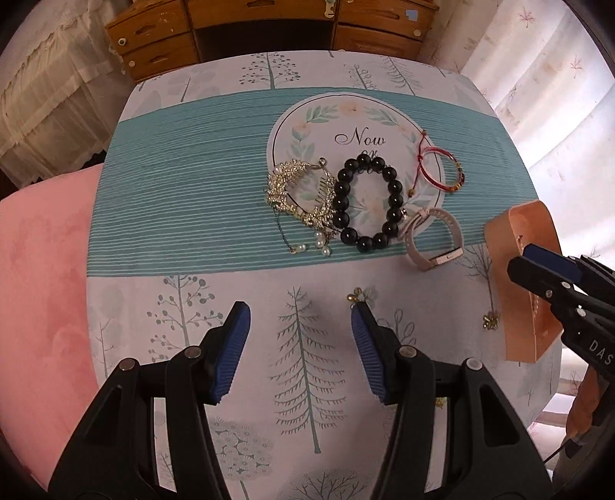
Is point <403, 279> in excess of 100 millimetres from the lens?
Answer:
yes
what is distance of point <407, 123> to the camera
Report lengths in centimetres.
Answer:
25.9 centimetres
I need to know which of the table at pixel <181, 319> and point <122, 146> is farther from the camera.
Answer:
point <122, 146>
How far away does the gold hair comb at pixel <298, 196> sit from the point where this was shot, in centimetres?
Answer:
22.3 centimetres
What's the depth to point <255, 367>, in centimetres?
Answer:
17.9 centimetres
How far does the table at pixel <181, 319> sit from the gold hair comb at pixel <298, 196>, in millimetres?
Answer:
160 millimetres
